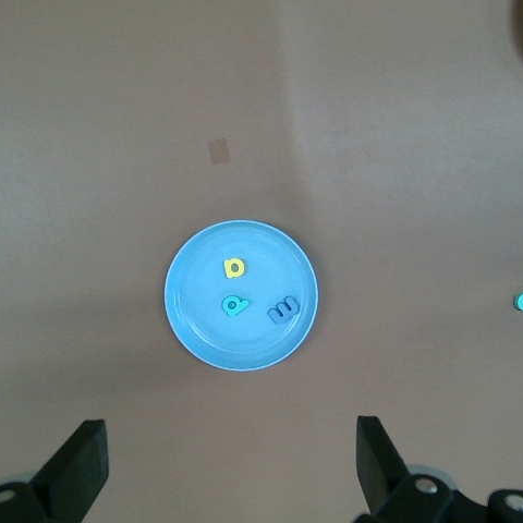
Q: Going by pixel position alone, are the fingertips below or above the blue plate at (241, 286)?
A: below
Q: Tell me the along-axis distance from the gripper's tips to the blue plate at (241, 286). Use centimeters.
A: ~40.0cm
